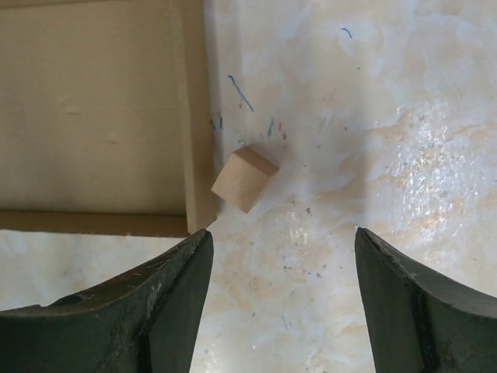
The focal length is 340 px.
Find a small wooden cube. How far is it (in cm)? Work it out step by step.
Position in the image: (247, 171)
Endpoints: (228, 201), (259, 154)
Size in pixels = sqrt((259 - 228)^2 + (201 - 154)^2) = 56 px
Real size: about 3.1 cm
Distance from the camera = focal length * real size / size in pixels = 340 * 3.1 / 56 = 18.8 cm
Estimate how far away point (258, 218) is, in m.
0.209
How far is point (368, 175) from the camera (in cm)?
19.1
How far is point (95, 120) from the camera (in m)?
0.210
